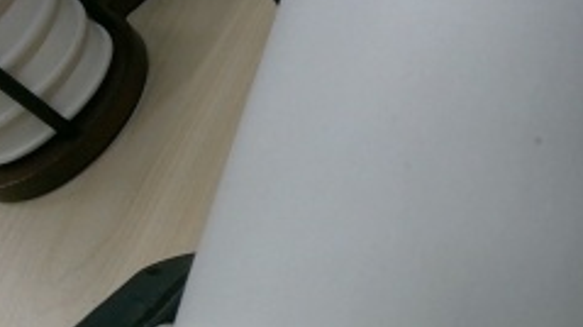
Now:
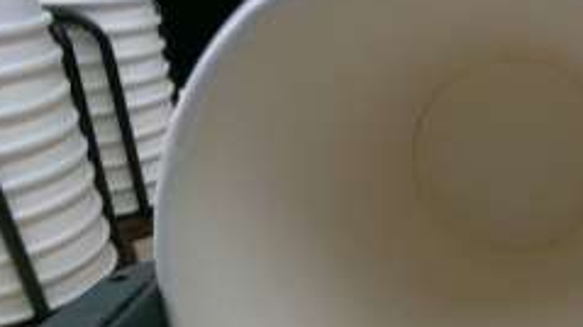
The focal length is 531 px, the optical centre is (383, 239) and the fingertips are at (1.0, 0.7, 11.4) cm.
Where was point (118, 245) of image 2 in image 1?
[106, 24]
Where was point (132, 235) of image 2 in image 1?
[122, 8]
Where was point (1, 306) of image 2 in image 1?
[18, 130]
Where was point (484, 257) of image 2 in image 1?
out of view
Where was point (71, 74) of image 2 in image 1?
out of view
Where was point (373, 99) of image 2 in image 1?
out of view
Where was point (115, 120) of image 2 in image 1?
out of view
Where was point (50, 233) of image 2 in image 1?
[12, 38]
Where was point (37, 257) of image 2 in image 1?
[15, 69]
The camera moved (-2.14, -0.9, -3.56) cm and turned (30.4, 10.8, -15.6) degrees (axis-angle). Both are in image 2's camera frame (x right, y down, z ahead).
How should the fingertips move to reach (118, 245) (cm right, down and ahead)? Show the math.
Match in image 1: (106, 24)
Lens distortion: small
Without the rotation = (106, 24) rotated by (-30.4, -10.8, 15.6) degrees = (35, 228)
Disparity in x = 35 - 118 = -83 px
Pixels from centre = 35 - 383 = -348 px
Depth = (focal length * move right - pixels from centre * move ahead) / disparity = (531 * (-2.14) - (-348) * (-3.56)) / (-83) = (-1136.34 - 1238.88) / (-83) = -2375.22 / (-83) = 28.6 cm
Right of the camera = (x - centre x) * depth / focal length = (118 - 383) * 28.6 / 531 = -14.3 cm
Down from the camera = (y - centre y) * depth / focal length = (245 - 239) * 28.6 / 531 = 0.3 cm
From the fingertips = (right, down, depth) - fingertips = (-14.3, 0.3, 28.6) - (1.0, 0.7, 11.4) = (-15.3, -0.4, 17.2) cm
Between the fingers? no
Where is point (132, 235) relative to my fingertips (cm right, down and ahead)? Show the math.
Match in image 1: (122, 8)
Lens distortion: small
Without the rotation = (122, 8) rotated by (-30.4, -10.8, 15.6) degrees = (60, 220)
Disparity in x = 60 - 132 = -72 px
Pixels from centre = 60 - 383 = -323 px
Depth = (focal length * move right - pixels from centre * move ahead) / disparity = (531 * (-2.14) - (-323) * (-3.56)) / (-72) = (-1136.34 - 1149.88) / (-72) = -2286.22 / (-72) = 31.8 cm
Right of the camera = (x - centre x) * depth / focal length = (132 - 383) * 31.8 / 531 = -15.0 cm
Down from the camera = (y - centre y) * depth / focal length = (235 - 239) * 31.8 / 531 = -0.2 cm
From the fingertips = (right, down, depth) - fingertips = (-15.0, -0.2, 31.8) - (1.0, 0.7, 11.4) = (-16.0, -0.9, 20.4) cm
Between the fingers? no
